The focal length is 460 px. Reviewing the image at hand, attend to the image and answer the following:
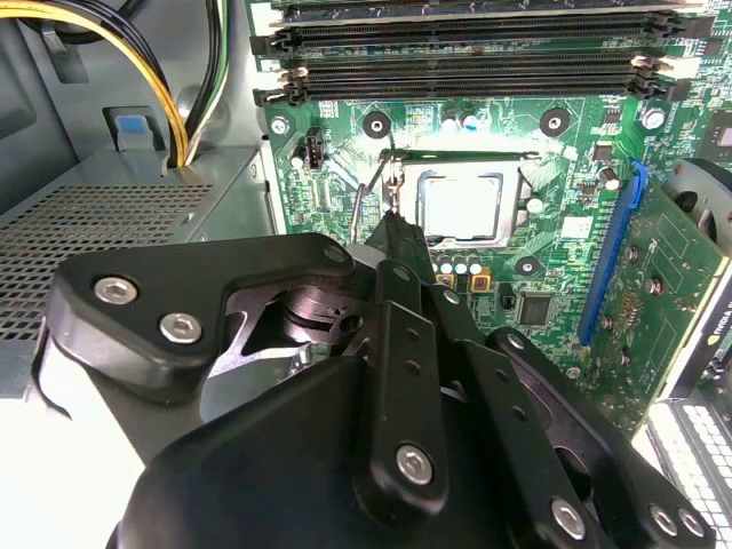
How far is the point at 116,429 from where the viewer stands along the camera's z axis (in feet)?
0.218

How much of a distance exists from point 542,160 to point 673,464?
17.8 cm

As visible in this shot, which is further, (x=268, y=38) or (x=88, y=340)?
(x=268, y=38)

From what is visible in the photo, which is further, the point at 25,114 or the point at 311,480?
the point at 25,114

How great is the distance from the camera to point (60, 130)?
22.4 cm

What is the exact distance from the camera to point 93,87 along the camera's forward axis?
211mm

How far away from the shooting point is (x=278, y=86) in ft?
0.588

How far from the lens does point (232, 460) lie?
6.1 centimetres

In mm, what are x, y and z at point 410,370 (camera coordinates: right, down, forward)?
(8, 18, 84)

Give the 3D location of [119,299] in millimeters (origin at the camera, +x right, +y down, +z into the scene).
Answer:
(-40, 5, 73)

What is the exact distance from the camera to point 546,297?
0.800 feet

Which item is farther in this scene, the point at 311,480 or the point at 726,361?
the point at 726,361

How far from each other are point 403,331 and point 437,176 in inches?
4.92

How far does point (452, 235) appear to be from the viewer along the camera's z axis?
22.0 centimetres

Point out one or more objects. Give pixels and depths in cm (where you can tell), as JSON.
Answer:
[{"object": "metal socket plate", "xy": [516, 197], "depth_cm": 20.7}, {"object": "thin wire socket lever", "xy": [370, 190]}]

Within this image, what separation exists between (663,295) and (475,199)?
0.278ft

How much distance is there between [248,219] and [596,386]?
0.638ft

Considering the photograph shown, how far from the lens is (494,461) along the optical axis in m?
0.077
